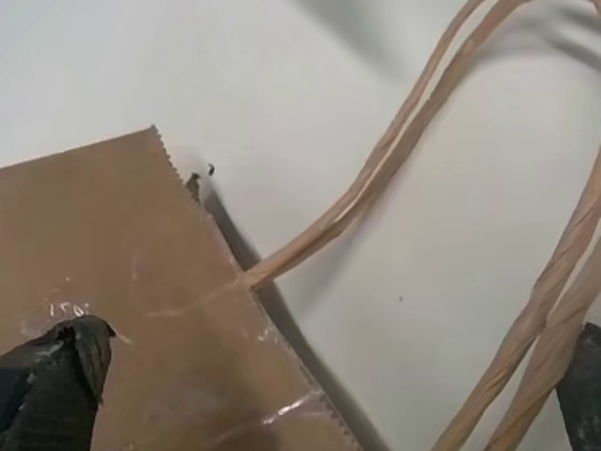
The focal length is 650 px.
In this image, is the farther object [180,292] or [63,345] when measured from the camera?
[180,292]

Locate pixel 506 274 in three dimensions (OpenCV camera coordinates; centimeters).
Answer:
(3.7, 0.9, 11.9)

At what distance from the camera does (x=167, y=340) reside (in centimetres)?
12.9

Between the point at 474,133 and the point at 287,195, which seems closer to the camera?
the point at 474,133

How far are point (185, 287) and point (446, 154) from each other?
2.45 inches

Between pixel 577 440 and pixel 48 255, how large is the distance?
0.12 m

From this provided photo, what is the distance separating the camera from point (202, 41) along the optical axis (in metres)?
0.23

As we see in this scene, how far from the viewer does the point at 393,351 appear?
0.13 metres

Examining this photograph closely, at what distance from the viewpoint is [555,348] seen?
9.5 centimetres

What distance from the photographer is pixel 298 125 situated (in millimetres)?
177

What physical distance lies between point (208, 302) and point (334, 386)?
0.104 ft

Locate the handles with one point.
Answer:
[590, 202]

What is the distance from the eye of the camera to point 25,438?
68 mm

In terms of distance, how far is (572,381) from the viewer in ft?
0.30

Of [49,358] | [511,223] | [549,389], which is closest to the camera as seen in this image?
[49,358]

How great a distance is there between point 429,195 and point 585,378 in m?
0.06

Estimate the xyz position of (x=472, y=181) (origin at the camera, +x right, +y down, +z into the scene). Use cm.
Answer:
(3.4, -0.9, 13.3)

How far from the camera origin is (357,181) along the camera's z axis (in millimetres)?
152
